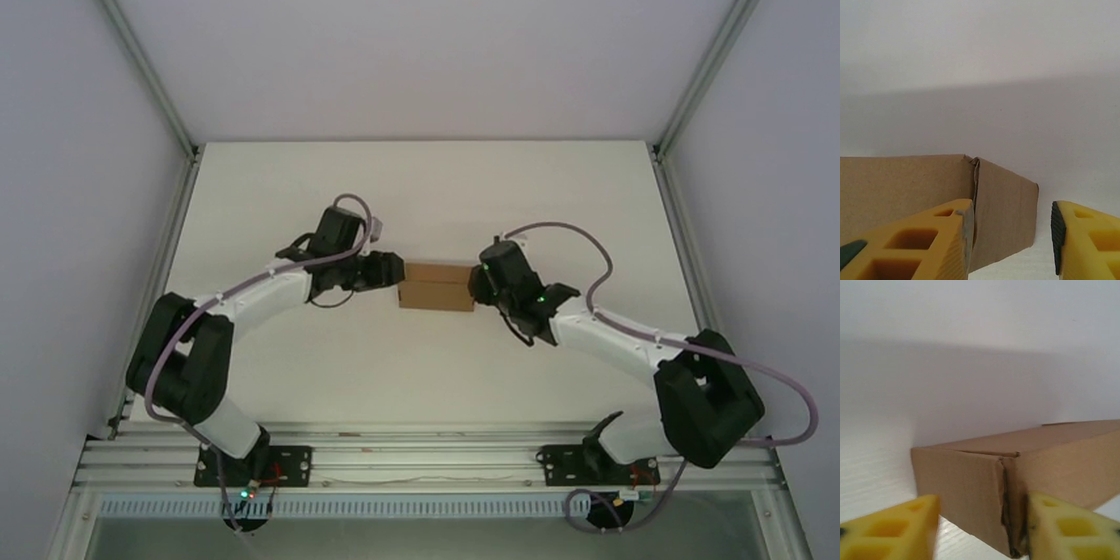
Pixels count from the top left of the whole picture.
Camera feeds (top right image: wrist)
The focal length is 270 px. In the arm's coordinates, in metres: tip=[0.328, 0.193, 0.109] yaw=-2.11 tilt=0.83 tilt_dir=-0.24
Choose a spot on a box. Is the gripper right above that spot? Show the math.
Box: pixel (873, 198)
Spot straight below the gripper: (1059, 211)
Gap right in the image ≈ -0.066 m
Gap up in the image ≈ 0.007 m
Image right, in the arm's axes = (cos(yaw), sin(yaw)) = (cos(-2.11), sin(-2.11)) = (-0.513, -0.858)
Image up, in the arm's axes = (-sin(yaw), cos(yaw)) = (0.858, -0.513)
Move = gap right * image right + gap up * image up = -0.066 * (-0.513, -0.858) + 0.007 * (0.858, -0.513) = (0.040, 0.053) m
Goal = tip + move = (0.328, 0.193) + (0.040, 0.053) = (0.368, 0.246) m
Length of the move = sqrt(0.040^2 + 0.053^2) = 0.066 m
Lined up (within 0.02 m)? 0.066 >= 0.02, so no
